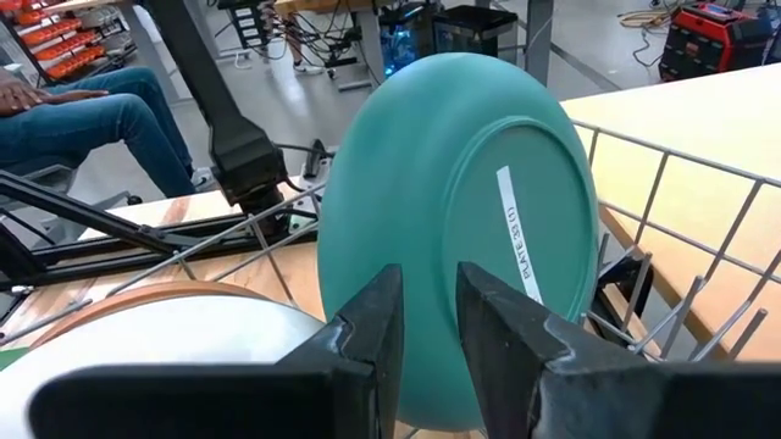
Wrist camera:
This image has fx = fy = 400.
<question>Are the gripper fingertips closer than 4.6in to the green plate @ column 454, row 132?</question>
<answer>yes</answer>
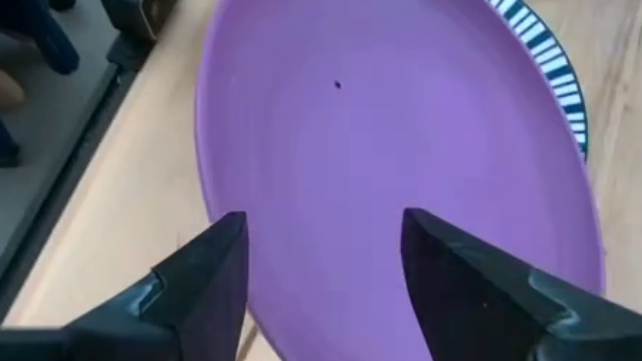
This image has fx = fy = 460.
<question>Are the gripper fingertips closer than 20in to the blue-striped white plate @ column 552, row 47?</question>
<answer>yes</answer>
